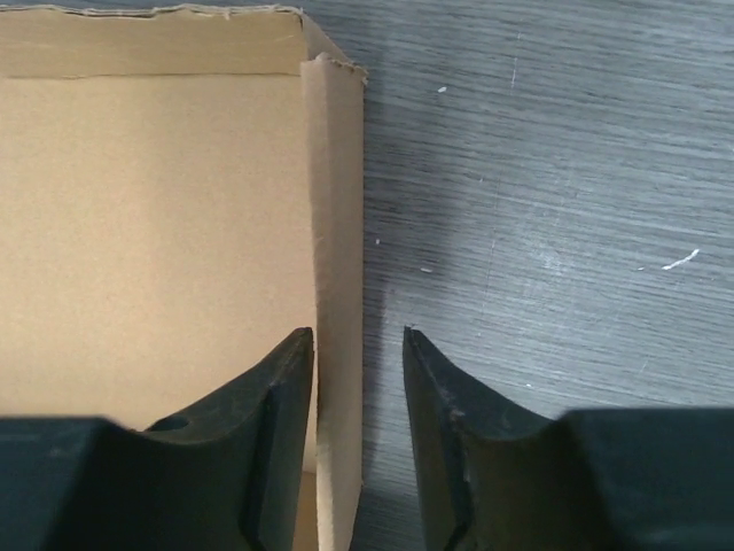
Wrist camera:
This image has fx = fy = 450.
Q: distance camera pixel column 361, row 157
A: roughly 159 mm
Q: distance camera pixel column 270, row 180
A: roughly 171 mm
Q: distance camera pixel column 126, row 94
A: roughly 167 mm
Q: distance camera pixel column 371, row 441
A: roughly 210 mm
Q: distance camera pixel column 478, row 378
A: roughly 188 mm
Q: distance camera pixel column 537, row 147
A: roughly 152 mm
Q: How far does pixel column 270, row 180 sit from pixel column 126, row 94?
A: roughly 62 mm
